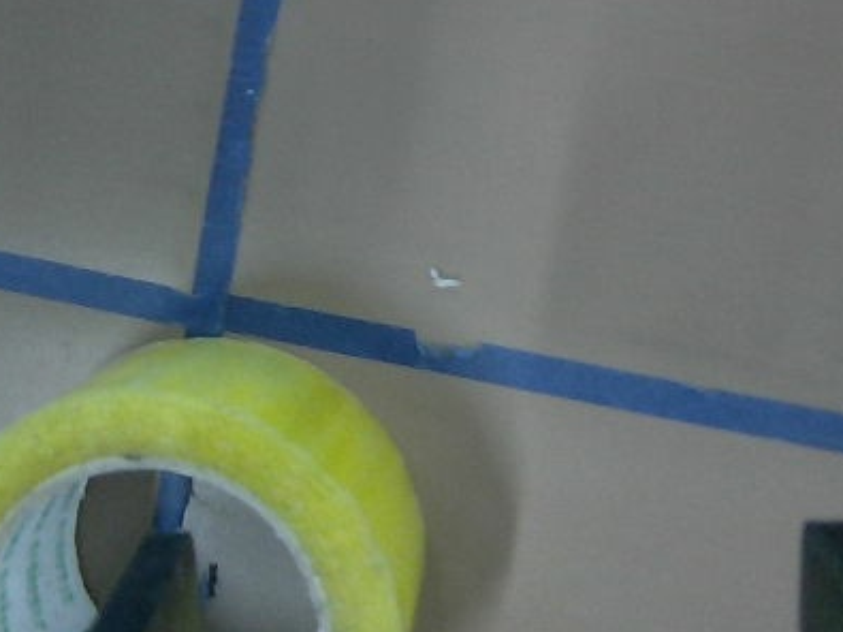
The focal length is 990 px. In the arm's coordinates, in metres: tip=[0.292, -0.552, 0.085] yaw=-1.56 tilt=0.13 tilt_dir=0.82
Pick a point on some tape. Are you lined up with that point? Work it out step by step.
Tape: pixel (274, 443)
Spot straight below the gripper: (503, 422)
Offset right in the image ≈ -0.046 m
Offset up in the image ≈ 0.007 m, ignoring height (the point only appears below the landing spot because of the viewpoint)
Image right, in the arm's axes = (cos(yaw), sin(yaw)) = (cos(-1.56), sin(-1.56)) = (0.011, -1.000)
Image up, in the arm's axes = (-sin(yaw), cos(yaw)) = (1.000, 0.011)
Move = offset right · image right + offset up · image up = -0.046 · (0.011, -1.000) + 0.007 · (1.000, 0.011) = (0.006, 0.046) m
Goal = tip + move = (0.292, -0.552) + (0.006, 0.046) = (0.298, -0.506) m
Length of the move = √(0.006² + 0.046²) = 0.046 m
Lined up (within 0.02 m)? 0.046 ≥ 0.02, so no
